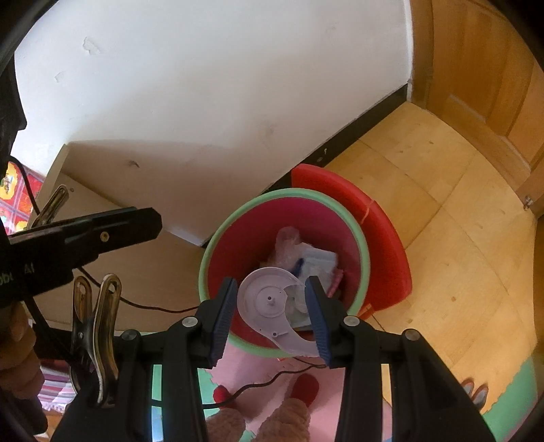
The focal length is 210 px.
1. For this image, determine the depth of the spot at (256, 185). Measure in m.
It's roughly 0.757 m from the lens.
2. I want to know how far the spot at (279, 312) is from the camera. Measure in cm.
Somewhere near 12.2 cm.
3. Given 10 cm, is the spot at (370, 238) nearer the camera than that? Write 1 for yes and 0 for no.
0
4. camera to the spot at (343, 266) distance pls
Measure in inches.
Depth: 15.3 in.
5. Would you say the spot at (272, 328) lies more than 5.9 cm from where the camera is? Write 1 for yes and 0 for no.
1
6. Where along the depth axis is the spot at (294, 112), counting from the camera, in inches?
Somewhere near 23.6 in.
